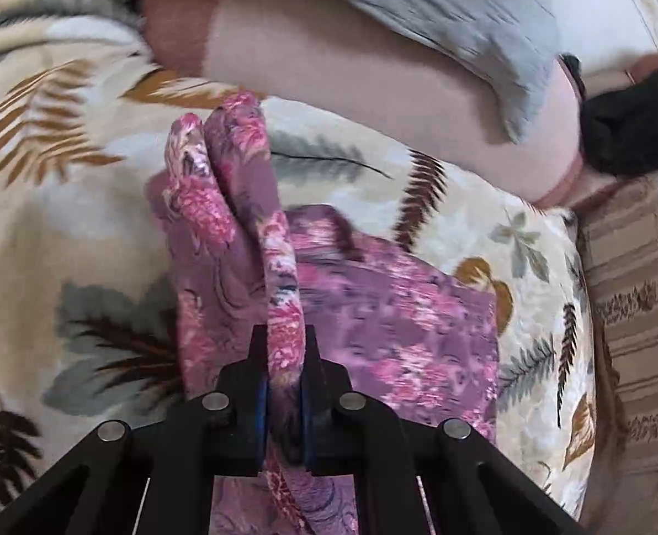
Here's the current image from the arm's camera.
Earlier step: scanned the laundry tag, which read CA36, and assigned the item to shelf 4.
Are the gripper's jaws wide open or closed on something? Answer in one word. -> Closed
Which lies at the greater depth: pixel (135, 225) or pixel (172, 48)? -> pixel (172, 48)
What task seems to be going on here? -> Folding a piece of cloth
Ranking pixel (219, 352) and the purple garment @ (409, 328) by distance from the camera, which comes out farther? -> the purple garment @ (409, 328)
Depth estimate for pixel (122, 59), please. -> 0.260 metres
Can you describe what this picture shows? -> A black gripper is holding part of a purple and pink floral piece of fabric above a leaf-patterned cloth surface, with pink and grey cushions behind it.
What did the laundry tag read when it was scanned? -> The laundry tag read CA36.
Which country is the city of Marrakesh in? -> Marrakesh is in Morocco.
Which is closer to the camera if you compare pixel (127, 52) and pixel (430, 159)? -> pixel (127, 52)
